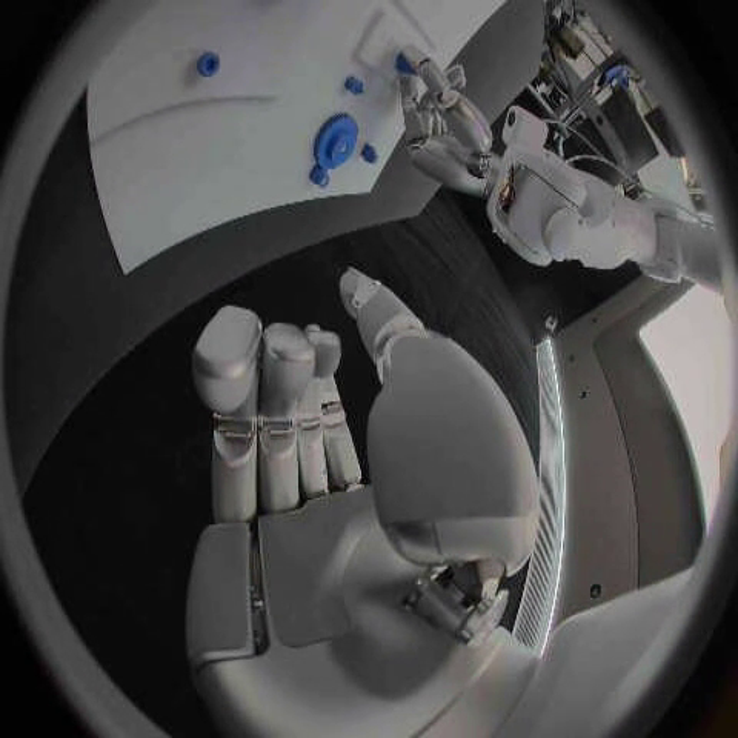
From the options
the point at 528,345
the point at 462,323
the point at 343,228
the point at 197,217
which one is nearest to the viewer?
the point at 197,217

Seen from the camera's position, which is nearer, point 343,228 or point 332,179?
point 332,179

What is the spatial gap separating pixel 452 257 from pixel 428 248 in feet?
1.048

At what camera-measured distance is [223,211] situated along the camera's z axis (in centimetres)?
15.9

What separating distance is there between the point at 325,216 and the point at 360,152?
0.107 metres

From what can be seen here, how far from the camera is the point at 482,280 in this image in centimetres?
163.1

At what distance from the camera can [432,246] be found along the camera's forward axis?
1266 mm

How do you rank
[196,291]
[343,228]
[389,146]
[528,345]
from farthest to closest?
[528,345] > [343,228] > [389,146] > [196,291]

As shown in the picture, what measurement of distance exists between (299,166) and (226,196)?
0.286ft

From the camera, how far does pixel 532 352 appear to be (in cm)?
200.3

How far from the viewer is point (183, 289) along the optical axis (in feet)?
0.616

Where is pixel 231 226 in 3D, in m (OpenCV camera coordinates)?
(-0.148, -0.128, 0.187)

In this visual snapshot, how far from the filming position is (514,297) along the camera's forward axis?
224.4 cm

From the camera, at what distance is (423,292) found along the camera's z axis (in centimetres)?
104.5

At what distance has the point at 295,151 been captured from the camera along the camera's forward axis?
0.168 meters

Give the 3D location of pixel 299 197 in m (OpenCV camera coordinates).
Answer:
(-0.083, -0.179, 0.230)

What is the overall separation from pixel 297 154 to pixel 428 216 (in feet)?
5.079

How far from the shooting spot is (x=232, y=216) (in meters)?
0.173

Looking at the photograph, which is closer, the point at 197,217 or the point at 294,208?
the point at 197,217

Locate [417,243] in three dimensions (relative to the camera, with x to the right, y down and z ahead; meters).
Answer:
(0.338, -0.613, 1.163)

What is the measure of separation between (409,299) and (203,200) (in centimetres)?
93.2

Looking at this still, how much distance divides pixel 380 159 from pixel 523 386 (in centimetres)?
189.6

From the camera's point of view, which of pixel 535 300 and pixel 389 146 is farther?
pixel 535 300
